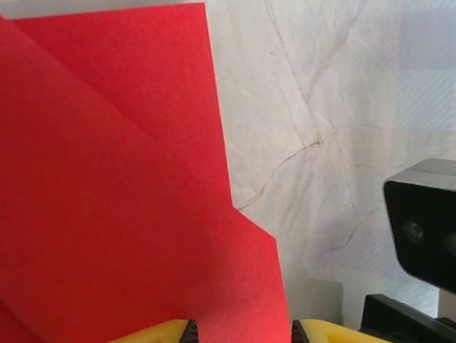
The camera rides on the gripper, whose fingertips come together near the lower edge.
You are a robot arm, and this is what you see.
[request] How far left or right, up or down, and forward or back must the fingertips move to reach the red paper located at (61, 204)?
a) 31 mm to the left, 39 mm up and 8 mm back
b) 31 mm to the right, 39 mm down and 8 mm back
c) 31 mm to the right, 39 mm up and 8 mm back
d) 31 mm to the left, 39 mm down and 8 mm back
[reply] a) 31 mm to the left, 39 mm up and 8 mm back
